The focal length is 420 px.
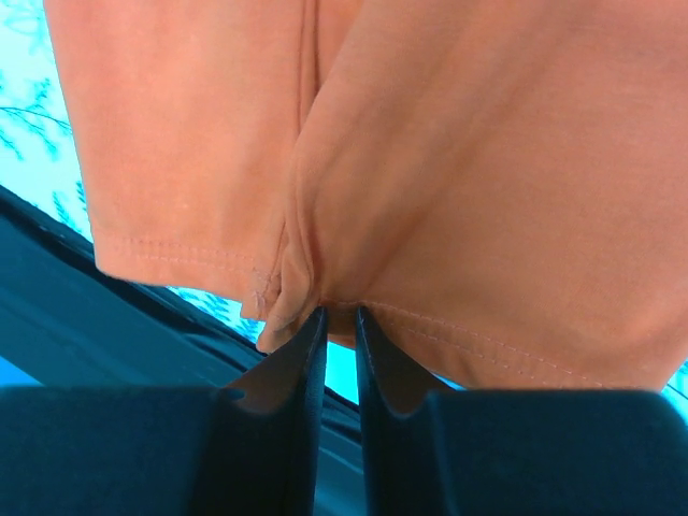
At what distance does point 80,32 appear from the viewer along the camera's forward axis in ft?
0.440

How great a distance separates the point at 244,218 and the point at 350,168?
43 mm

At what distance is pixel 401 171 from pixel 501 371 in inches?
2.82

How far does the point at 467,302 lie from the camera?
133 mm

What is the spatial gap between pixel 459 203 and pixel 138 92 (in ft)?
0.359

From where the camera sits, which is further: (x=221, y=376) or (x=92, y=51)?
(x=221, y=376)

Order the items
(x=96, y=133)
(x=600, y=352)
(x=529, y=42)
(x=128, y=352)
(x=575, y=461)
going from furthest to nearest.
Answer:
(x=128, y=352) → (x=96, y=133) → (x=600, y=352) → (x=529, y=42) → (x=575, y=461)

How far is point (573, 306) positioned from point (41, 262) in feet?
0.817

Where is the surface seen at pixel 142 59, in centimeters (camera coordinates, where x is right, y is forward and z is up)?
(-6.4, 13.3, 6.5)

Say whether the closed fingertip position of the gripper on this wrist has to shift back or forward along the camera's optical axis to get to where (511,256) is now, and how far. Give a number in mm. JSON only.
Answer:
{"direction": "back", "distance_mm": 29}

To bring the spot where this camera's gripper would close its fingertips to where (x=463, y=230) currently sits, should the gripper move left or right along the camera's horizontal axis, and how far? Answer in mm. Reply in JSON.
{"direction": "right", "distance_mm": 36}

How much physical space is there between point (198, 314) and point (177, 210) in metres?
0.063

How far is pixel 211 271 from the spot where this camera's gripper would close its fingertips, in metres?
0.050

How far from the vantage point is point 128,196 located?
0.487 feet

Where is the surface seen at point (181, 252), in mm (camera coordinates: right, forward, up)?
(-59, 152, 4)

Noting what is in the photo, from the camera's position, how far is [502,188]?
0.114 meters

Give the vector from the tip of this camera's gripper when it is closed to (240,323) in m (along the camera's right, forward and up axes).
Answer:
(-0.043, 0.030, -0.006)

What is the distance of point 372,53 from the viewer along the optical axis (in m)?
0.107

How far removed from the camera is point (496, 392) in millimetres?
34

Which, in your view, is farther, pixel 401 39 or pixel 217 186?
pixel 217 186

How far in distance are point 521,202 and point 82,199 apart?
178mm

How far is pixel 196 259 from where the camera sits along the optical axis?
0.500 ft

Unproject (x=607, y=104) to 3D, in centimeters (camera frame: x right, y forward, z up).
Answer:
(6.3, 9.9, 3.8)

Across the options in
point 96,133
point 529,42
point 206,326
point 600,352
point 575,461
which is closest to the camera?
point 575,461

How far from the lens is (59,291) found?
22.7 cm

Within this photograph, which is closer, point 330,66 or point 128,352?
point 330,66

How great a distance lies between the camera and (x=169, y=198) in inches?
5.77
